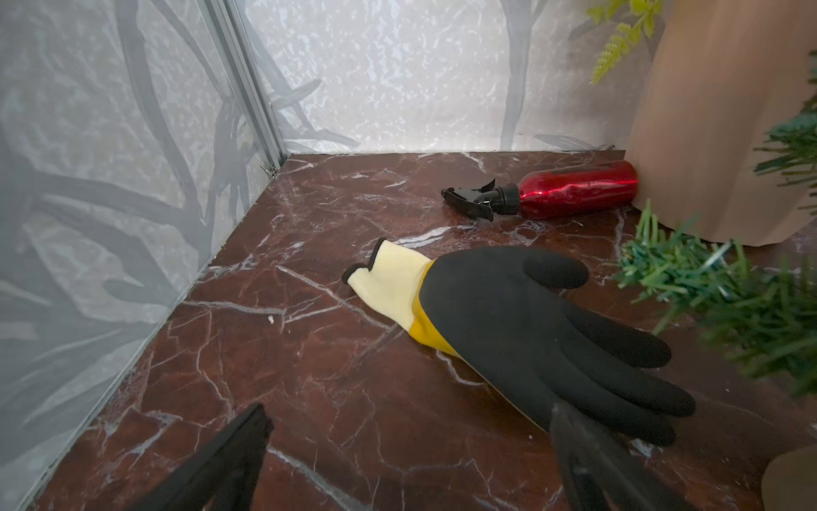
the red bottle major axis length (millimetres): 186
the glove camera distance (millimetres): 212
